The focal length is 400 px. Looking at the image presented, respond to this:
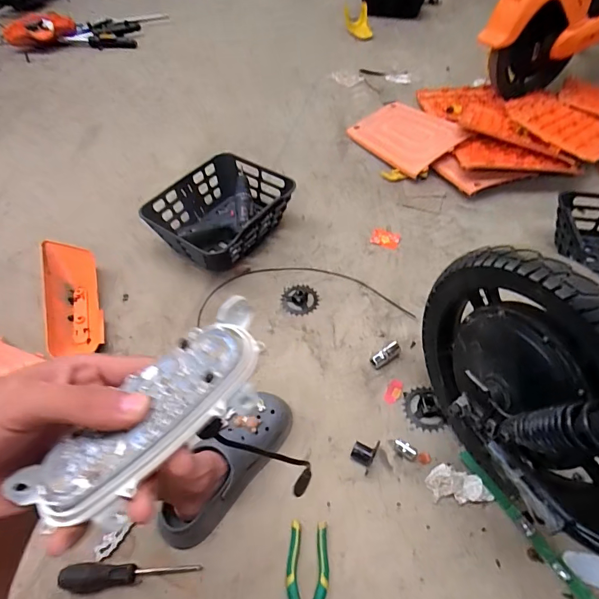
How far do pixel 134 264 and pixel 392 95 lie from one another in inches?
46.13

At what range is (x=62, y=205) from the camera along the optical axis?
1195mm

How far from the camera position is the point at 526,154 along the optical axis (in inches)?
45.21

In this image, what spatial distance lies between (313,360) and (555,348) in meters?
0.448

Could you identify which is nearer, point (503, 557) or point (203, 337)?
point (203, 337)

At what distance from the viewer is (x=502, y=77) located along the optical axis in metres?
1.419

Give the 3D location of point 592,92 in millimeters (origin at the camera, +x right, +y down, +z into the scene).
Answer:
(1020, -721, 1390)

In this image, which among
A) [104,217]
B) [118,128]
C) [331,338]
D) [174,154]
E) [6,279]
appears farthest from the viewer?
[118,128]

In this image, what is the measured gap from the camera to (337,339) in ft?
2.815

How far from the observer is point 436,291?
2.101 ft

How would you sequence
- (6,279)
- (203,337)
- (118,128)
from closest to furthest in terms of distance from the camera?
(203,337)
(6,279)
(118,128)

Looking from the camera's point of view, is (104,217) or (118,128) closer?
(104,217)

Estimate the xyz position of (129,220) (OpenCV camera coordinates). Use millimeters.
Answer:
(-472, -220, 1109)

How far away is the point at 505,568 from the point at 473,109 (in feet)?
4.124

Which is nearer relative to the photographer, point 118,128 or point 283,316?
point 283,316

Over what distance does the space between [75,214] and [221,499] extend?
93.4 centimetres

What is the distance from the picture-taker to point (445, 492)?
0.657m

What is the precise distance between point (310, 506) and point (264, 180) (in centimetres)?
78.0

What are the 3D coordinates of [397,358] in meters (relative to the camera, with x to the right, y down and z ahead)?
(0.200, 0.120, 0.819)

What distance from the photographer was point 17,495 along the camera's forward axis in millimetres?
206

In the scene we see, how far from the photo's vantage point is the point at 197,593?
58.7 cm

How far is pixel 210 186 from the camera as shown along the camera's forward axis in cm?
108.4

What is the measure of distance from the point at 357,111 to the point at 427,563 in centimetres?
138.2
